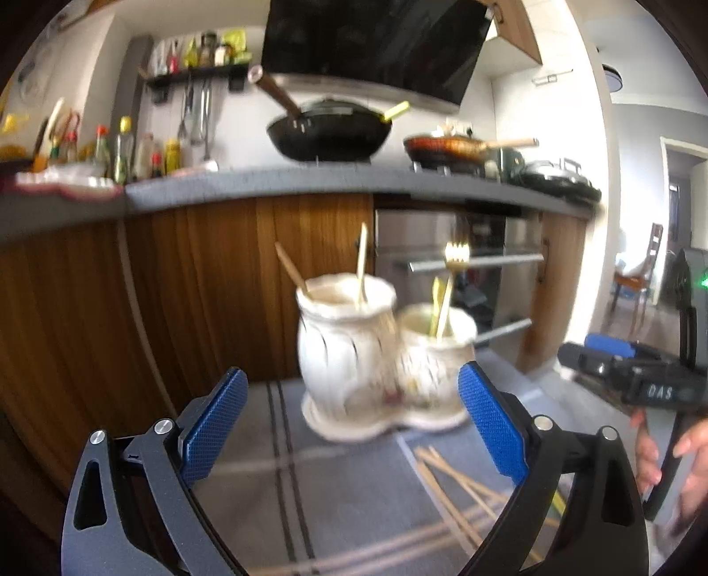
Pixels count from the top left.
Looking at this photo, would you say the gold fork at x=456, y=257 is nearer to the camera than the cream twin-pot holder at x=341, y=341?
A) No B) Yes
Answer: A)
Checking: how far is the surface at x=426, y=294 from the cream twin-pot holder at x=341, y=341?
A) 29.0 inches B) 16.9 inches
Answer: B)
Let me know the depth of the grey striped cloth at x=266, y=488.
A) 0.9 inches B) 1.9 inches C) 7.5 inches D) 3.7 inches
Answer: C)
Quick one: depth of the surface at x=428, y=489?
A) 0.9 inches B) 3.7 inches C) 1.8 inches D) 7.5 inches
Answer: D)
